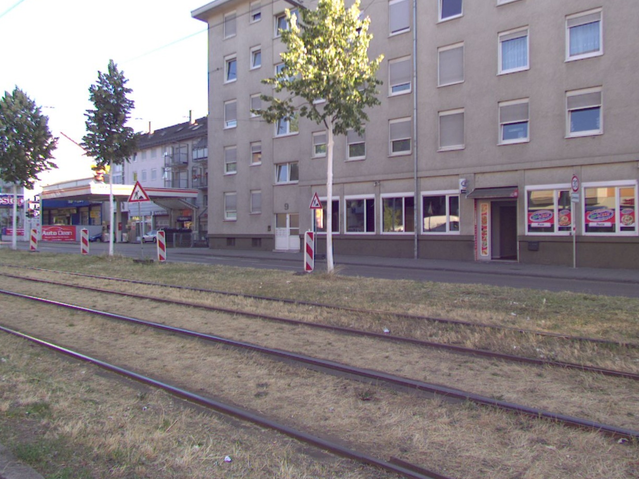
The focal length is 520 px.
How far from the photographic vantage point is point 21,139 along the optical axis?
26.0 meters

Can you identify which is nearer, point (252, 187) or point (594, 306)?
point (594, 306)

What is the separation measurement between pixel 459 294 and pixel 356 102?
16.4ft

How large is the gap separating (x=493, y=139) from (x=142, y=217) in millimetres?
55301

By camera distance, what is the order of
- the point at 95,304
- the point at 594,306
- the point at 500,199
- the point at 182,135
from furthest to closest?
the point at 182,135 → the point at 500,199 → the point at 95,304 → the point at 594,306

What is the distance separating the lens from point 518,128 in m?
19.9

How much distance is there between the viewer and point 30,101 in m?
26.4

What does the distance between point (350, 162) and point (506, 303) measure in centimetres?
1688

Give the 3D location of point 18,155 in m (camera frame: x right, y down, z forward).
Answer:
(-15.40, -4.19, 26.25)

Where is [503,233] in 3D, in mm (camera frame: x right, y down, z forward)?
(8205, -249, 23171)

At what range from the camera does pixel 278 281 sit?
13013 millimetres

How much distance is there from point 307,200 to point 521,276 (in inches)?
508

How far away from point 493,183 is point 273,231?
12.5 meters

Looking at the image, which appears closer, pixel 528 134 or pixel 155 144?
pixel 528 134

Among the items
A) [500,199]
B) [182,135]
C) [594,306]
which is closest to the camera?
[594,306]

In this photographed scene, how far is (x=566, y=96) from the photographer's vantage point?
1866 cm

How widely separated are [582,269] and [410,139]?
8.95 meters

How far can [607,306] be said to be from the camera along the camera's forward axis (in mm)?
8209

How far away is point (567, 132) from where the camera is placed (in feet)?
61.4

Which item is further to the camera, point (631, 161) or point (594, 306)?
point (631, 161)

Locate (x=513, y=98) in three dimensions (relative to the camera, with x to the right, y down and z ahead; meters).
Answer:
(7.53, -5.32, 19.87)

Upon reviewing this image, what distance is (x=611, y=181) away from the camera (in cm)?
1786

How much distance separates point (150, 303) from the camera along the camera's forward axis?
978 centimetres
